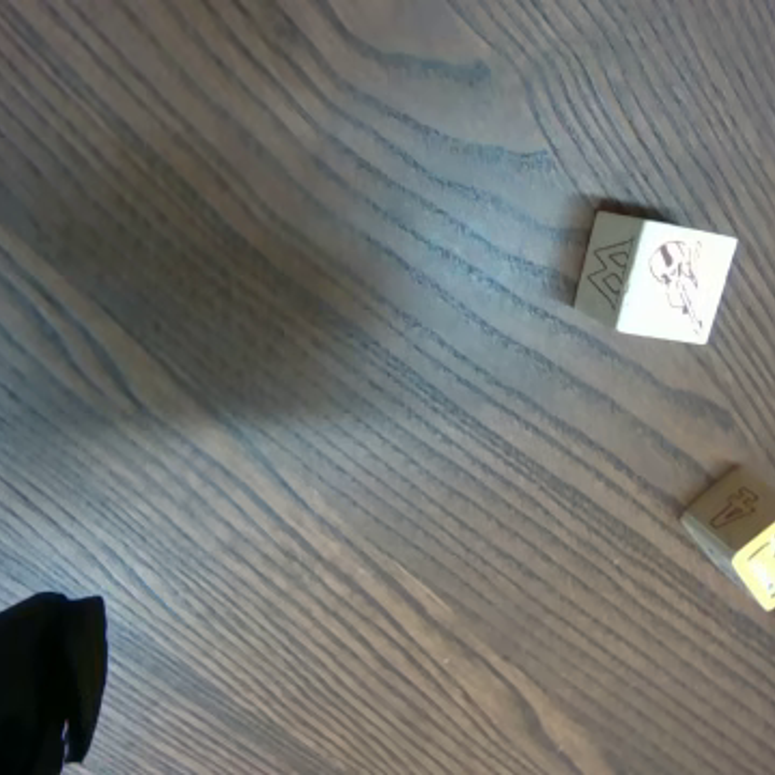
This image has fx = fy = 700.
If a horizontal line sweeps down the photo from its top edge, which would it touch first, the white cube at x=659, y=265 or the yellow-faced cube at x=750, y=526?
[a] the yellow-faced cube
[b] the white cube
b
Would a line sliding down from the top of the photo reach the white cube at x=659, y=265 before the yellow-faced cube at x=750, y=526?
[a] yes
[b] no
a
